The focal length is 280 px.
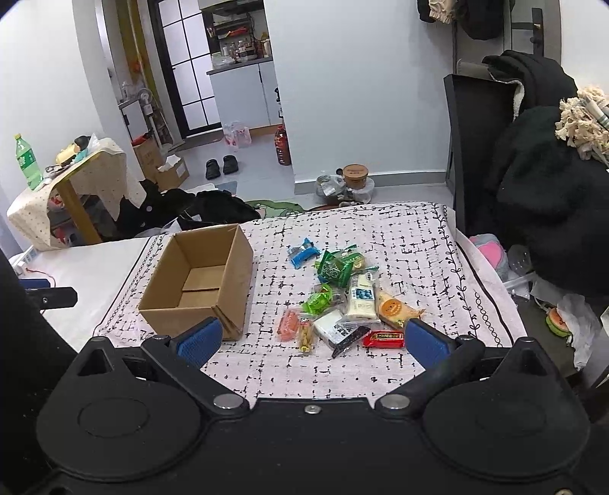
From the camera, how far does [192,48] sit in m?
2.315

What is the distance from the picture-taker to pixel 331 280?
47.2 centimetres

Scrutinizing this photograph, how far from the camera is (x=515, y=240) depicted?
44.0 centimetres

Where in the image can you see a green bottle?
(27,162)

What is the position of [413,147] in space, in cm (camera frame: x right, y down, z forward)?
(57.1, -58.8, 147.0)

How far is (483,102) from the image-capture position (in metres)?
0.431

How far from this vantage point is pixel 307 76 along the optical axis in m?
1.245

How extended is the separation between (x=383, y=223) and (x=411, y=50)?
1.120 metres

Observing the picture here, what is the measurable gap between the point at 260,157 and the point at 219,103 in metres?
0.859

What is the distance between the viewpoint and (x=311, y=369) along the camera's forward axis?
1.240 ft

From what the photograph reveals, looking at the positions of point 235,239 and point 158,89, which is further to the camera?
point 158,89

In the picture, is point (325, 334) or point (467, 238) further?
point (467, 238)

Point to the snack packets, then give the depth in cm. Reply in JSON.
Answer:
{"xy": [361, 299], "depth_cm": 40.4}

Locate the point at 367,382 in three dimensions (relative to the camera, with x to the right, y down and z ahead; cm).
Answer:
(7.2, 17.7, 34.5)

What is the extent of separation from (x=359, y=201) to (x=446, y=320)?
1173 mm

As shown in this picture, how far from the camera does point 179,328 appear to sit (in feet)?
1.361

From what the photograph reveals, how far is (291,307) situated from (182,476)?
45.6cm

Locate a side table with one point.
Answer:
(76,182)

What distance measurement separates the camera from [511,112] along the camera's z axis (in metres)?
0.439

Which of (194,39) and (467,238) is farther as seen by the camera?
(194,39)
